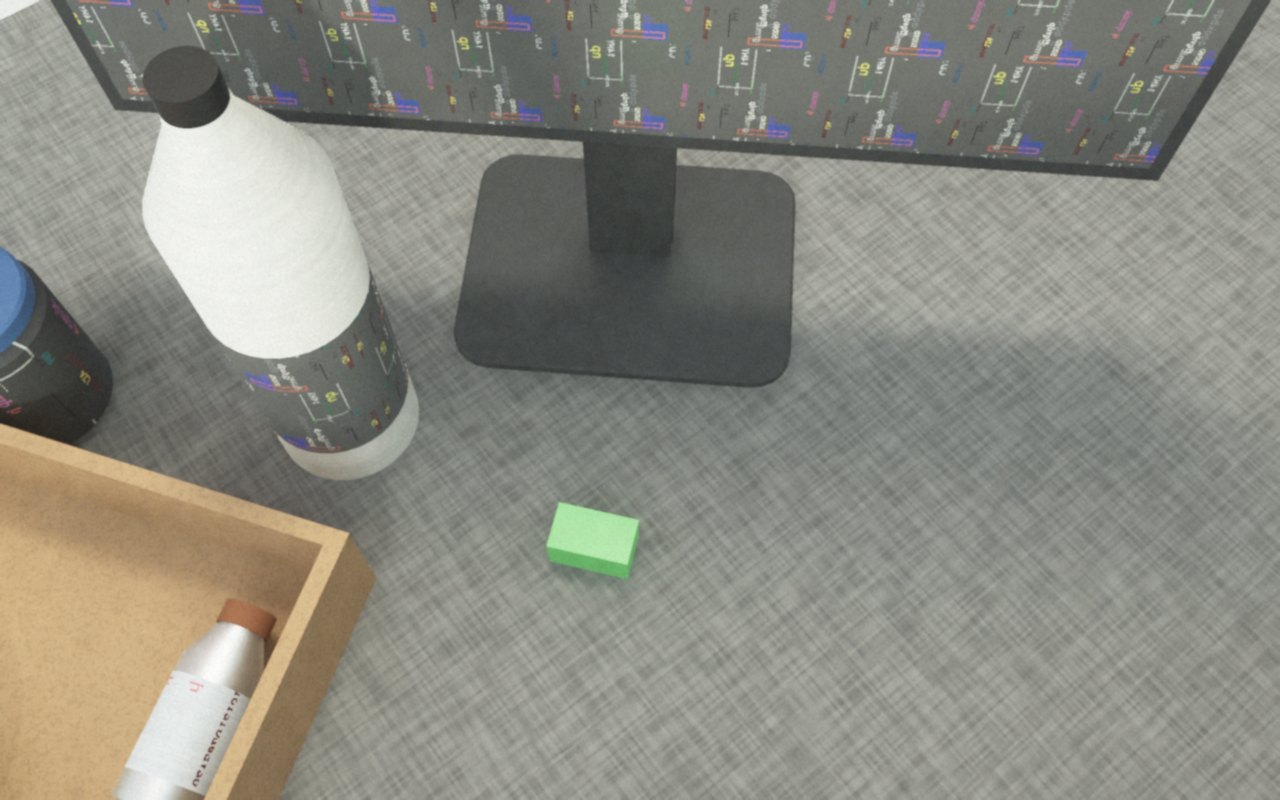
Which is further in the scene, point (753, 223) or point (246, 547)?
point (753, 223)

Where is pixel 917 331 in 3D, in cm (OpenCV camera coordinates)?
(18.3, -4.5, 78.1)

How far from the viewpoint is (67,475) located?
0.678 meters

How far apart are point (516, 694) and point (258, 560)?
0.176 metres

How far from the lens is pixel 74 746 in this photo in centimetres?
65.6

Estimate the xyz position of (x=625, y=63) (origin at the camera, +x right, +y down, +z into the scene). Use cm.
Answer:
(-0.8, -17.7, 62.1)

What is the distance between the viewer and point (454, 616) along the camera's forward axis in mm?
693

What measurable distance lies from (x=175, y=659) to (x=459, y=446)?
0.205m

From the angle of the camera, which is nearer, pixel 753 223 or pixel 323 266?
pixel 323 266

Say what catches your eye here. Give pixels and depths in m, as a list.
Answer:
- monitor (694,95): 0.638 m

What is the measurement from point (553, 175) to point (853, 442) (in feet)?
0.920

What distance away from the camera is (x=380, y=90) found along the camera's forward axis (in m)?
0.656

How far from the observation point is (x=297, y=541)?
2.113 ft

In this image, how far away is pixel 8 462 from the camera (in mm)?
696

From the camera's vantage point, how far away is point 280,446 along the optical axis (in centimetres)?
74.3

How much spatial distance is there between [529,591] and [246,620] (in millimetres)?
159

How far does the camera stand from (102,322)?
30.86 inches

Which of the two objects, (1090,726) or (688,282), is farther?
(688,282)
